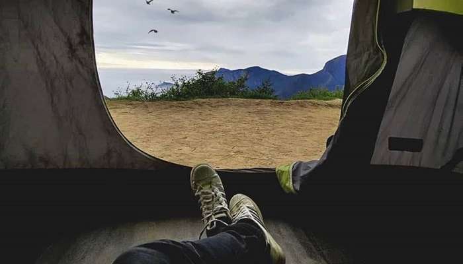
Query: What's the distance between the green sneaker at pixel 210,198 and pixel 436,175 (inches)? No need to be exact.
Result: about 30 in
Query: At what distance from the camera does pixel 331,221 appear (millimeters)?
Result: about 1794 mm
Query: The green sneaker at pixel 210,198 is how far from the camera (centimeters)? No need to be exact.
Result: about 169 cm
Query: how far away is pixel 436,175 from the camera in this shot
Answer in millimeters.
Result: about 1768 mm
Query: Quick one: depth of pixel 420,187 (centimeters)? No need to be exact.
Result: about 177 cm
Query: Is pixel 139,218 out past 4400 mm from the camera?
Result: no
